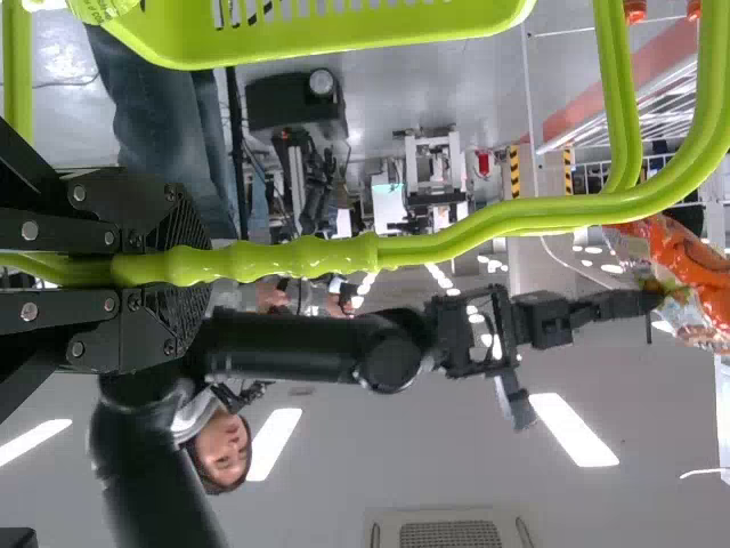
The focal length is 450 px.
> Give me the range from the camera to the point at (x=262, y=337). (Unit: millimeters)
486 millimeters
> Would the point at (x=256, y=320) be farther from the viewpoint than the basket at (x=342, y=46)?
Yes
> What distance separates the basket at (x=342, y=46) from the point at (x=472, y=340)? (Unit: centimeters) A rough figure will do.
34 centimeters
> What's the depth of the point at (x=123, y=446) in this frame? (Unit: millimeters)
439 millimeters
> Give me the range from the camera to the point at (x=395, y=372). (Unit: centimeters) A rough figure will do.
48 centimeters
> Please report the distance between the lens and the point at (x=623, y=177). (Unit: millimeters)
223 millimeters
